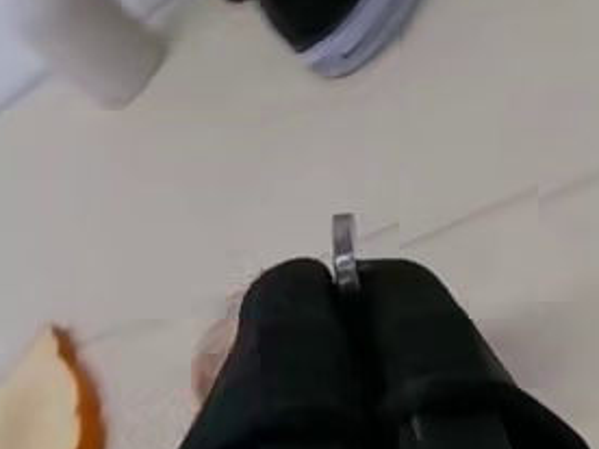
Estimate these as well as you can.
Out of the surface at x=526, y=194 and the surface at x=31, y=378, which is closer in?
The surface at x=526, y=194.

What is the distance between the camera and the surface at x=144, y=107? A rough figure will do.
27 inches.

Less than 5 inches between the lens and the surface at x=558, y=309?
No.

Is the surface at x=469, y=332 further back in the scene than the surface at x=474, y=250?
No.

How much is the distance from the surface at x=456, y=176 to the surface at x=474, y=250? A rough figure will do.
2 inches.

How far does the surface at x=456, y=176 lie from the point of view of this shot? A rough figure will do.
15 inches.

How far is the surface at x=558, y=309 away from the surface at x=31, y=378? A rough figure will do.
13 inches.

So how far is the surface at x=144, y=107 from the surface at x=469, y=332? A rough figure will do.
25 inches.

